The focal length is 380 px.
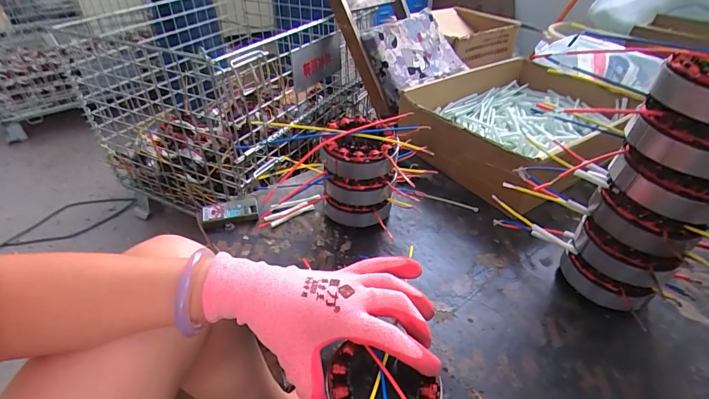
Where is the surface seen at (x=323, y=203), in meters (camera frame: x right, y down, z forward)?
(-0.039, 0.005, 0.484)

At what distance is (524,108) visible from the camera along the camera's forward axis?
2.154 ft

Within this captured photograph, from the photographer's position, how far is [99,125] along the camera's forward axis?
1.195m

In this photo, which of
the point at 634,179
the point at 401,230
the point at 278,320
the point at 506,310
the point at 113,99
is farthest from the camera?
the point at 113,99

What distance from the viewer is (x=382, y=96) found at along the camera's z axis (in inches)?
47.69

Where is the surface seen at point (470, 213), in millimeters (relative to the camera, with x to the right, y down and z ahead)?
(152, 19, 492)

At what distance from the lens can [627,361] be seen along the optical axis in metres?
0.342

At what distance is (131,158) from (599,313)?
1309mm

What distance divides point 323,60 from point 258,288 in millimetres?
1016

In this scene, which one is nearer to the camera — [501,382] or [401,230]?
[501,382]

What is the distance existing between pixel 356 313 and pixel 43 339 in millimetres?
238

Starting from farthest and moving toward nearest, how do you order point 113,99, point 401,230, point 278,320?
point 113,99 > point 401,230 > point 278,320

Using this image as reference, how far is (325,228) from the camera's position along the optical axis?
46.6cm

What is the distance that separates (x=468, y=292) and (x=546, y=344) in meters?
0.083

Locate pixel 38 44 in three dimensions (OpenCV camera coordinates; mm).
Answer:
(-1627, -801, 1945)

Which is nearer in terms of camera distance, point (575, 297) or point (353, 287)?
point (353, 287)

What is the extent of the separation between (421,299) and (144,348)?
0.792 feet

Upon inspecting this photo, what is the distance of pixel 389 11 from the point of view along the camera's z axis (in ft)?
4.392

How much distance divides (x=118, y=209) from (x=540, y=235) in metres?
1.423

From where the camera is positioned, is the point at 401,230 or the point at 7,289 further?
the point at 401,230

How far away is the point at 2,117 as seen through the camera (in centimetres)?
166.6

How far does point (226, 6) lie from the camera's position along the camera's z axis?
171.6 cm

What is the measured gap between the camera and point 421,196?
0.512 metres
